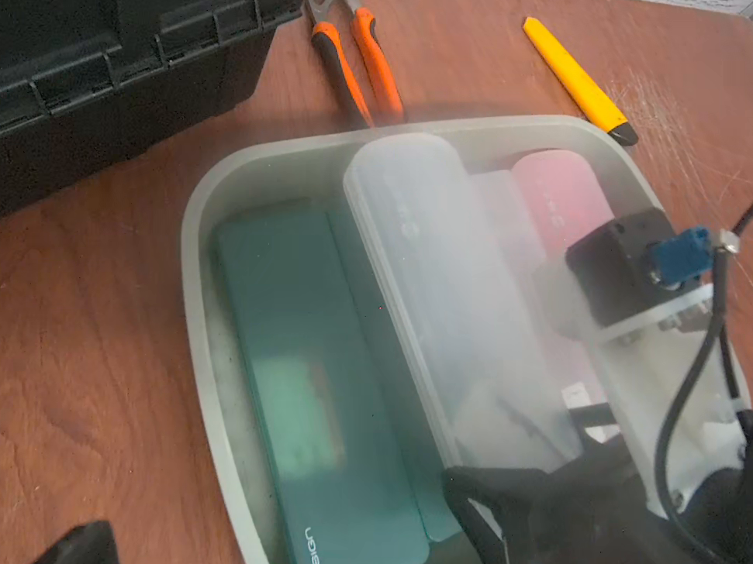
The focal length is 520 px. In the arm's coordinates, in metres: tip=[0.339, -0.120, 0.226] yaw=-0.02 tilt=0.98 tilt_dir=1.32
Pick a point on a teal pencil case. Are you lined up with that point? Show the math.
Teal pencil case: at (312, 391)
Spot straight below the gripper: (246, 529)
Error right in the image ≈ 0.035 m
Error up in the image ≈ 0.064 m
Image right, in the arm's axes = (cos(yaw), sin(yaw)) = (cos(-0.02), sin(-0.02)) = (1.000, -0.020)
Image up, in the arm's axes = (-sin(yaw), cos(yaw)) = (0.020, 1.000)
Move = error right * image right + error up * image up = 0.035 * (1.000, -0.020) + 0.064 * (0.020, 1.000) = (0.036, 0.063) m
Target = tip + move = (0.339, -0.120) + (0.036, 0.063) = (0.375, -0.057) m
Distance to move = sqrt(0.036^2 + 0.063^2) = 0.073 m
Lined up (within 0.02 m)? 0.073 >= 0.02, so no
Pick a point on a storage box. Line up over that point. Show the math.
Storage box: at (191, 263)
Spot straight below the gripper: (246, 529)
Error right in the image ≈ -0.038 m
Error up in the image ≈ 0.111 m
Image right, in the arm's axes = (cos(yaw), sin(yaw)) = (cos(-0.02), sin(-0.02)) = (1.000, -0.020)
Image up, in the arm's axes = (-sin(yaw), cos(yaw)) = (0.020, 1.000)
Move = error right * image right + error up * image up = -0.038 * (1.000, -0.020) + 0.111 * (0.020, 1.000) = (-0.036, 0.112) m
Target = tip + move = (0.339, -0.120) + (-0.036, 0.112) = (0.303, -0.008) m
Distance to move = sqrt((-0.036)^2 + 0.112^2) = 0.118 m
Lined up to begin with (within 0.02 m)? 0.118 >= 0.02, so no
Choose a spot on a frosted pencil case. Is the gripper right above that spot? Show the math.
Frosted pencil case: at (433, 263)
Spot straight below the gripper: (246, 529)
Error right in the image ≈ 0.088 m
Error up in the image ≈ 0.123 m
Image right, in the arm's axes = (cos(yaw), sin(yaw)) = (cos(-0.02), sin(-0.02)) = (1.000, -0.020)
Image up, in the arm's axes = (-sin(yaw), cos(yaw)) = (0.020, 1.000)
Move = error right * image right + error up * image up = 0.088 * (1.000, -0.020) + 0.123 * (0.020, 1.000) = (0.090, 0.121) m
Target = tip + move = (0.339, -0.120) + (0.090, 0.121) = (0.429, 0.001) m
Distance to move = sqrt(0.090^2 + 0.121^2) = 0.151 m
Lined up (within 0.02 m)? 0.151 >= 0.02, so no
